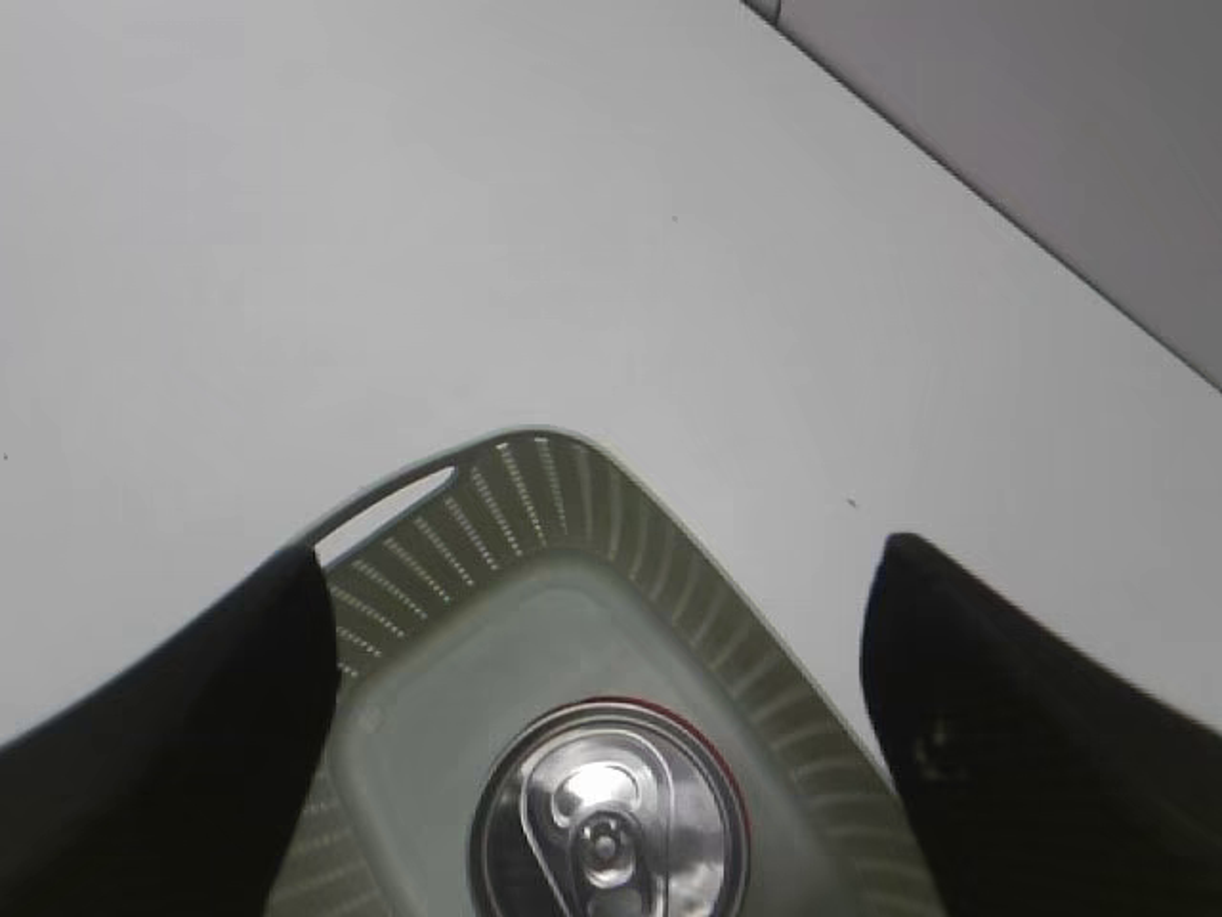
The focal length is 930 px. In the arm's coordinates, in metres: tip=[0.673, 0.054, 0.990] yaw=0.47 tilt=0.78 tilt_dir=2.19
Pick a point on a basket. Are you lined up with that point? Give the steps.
Basket: pixel (631, 541)
Spot straight below the gripper: (685, 703)
Gap right in the picture ≈ -0.017 m
Gap up in the picture ≈ 0.053 m
Picture right, in the arm's axes = (cos(yaw), sin(yaw)) = (cos(0.47), sin(0.47)) = (0.892, 0.453)
Picture up, in the arm's axes = (-sin(yaw), cos(yaw)) = (-0.453, 0.892)
Move = gap right * picture right + gap up * picture up = -0.017 * (0.892, 0.453) + 0.053 * (-0.453, 0.892) = (-0.039, 0.040) m
Target = tip + move = (0.673, 0.054) + (-0.039, 0.040) = (0.634, 0.094) m
Length of the move = sqrt((-0.039)^2 + 0.040^2) = 0.056 m
Lined up (within 0.02 m)? 0.056 >= 0.02, so no
